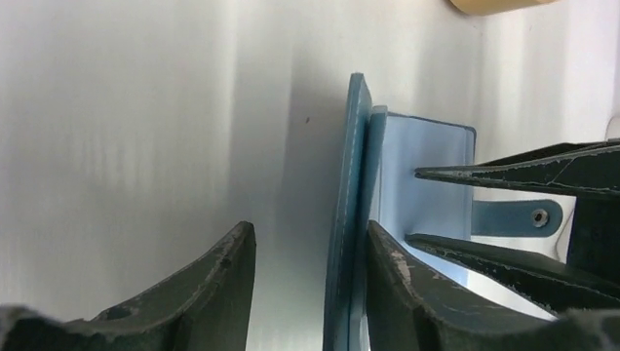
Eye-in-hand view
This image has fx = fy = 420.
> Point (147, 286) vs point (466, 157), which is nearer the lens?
Point (147, 286).
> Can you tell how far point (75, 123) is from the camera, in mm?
115 mm.
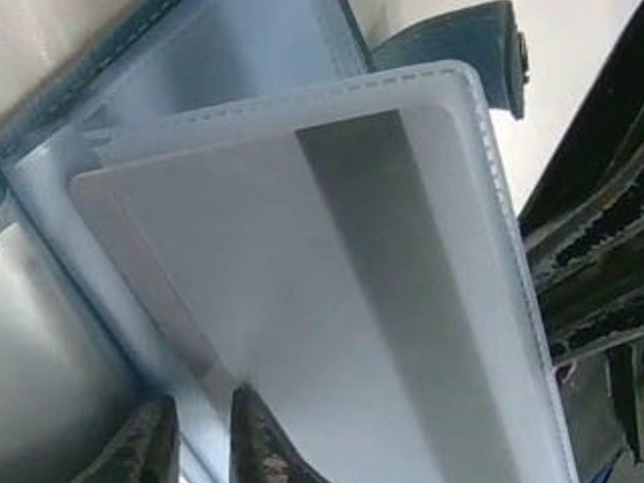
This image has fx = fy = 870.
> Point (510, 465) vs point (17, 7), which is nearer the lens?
Point (17, 7).
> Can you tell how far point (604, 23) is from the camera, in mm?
295 mm.
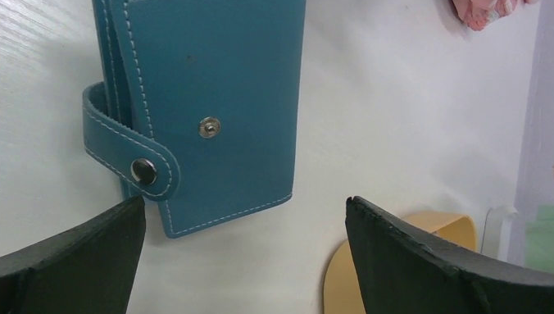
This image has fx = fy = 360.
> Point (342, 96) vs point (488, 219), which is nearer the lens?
Point (342, 96).
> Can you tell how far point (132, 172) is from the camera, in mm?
115 mm.
